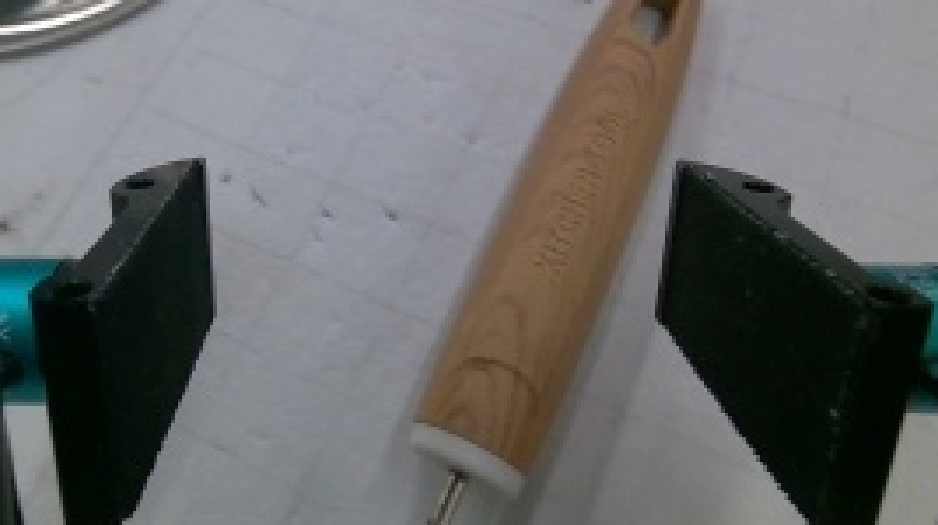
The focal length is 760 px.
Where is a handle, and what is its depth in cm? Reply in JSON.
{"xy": [551, 253], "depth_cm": 13.9}
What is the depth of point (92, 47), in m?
0.196
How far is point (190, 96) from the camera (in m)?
0.186
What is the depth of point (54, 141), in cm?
18.4
